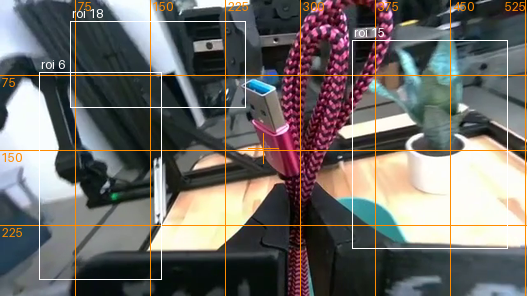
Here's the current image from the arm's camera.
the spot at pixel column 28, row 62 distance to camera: 59.4 cm
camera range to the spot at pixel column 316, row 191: 9.4 cm
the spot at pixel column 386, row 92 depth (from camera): 43.6 cm
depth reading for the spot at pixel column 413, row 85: 39.8 cm
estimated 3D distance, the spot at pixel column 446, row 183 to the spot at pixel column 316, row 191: 45.2 cm
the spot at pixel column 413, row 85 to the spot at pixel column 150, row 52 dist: 340.9 cm
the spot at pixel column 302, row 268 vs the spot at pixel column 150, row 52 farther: The spot at pixel column 150, row 52
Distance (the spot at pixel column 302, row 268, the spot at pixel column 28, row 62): 78.3 cm
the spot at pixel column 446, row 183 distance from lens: 44.5 cm
